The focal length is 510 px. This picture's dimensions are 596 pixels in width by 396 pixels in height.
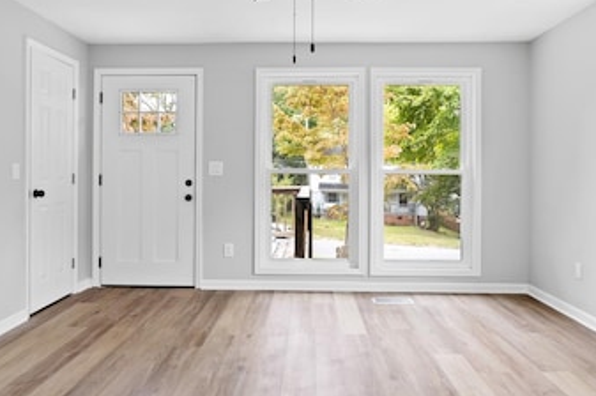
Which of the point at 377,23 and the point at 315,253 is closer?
the point at 377,23

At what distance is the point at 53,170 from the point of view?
170 inches

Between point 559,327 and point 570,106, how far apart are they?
1.73 m

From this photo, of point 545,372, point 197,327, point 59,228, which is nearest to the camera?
point 545,372

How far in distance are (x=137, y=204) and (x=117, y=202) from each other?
0.63ft

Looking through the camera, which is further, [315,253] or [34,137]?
[315,253]

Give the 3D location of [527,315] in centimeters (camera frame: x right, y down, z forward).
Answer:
(184, 94, 410)

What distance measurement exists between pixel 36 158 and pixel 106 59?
1397mm

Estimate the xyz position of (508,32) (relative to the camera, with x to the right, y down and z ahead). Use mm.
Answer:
(1873, -1475, 4481)

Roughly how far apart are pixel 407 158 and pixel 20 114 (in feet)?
10.9

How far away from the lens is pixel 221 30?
14.6 feet

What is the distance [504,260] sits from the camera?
16.0ft

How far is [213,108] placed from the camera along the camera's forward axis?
193 inches

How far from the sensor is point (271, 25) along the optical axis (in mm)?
4270

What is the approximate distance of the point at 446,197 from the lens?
4962mm

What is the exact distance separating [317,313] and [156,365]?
1.49m

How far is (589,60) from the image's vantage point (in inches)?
149

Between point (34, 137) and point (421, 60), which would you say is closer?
point (34, 137)

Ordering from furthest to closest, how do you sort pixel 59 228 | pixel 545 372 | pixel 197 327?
pixel 59 228, pixel 197 327, pixel 545 372

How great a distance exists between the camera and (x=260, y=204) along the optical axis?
4941 millimetres

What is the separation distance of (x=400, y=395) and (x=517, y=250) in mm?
2781

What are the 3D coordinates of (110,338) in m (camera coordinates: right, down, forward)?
(-1.27, 0.95, 3.51)

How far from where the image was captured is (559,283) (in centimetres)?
429
